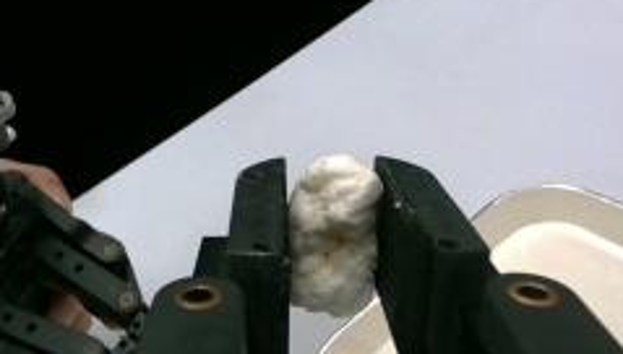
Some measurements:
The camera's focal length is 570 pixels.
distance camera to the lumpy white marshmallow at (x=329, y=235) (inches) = 4
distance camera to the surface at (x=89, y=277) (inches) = 8
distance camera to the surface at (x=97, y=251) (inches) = 8
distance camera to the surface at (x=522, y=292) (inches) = 3
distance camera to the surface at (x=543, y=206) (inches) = 10
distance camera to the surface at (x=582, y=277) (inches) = 9
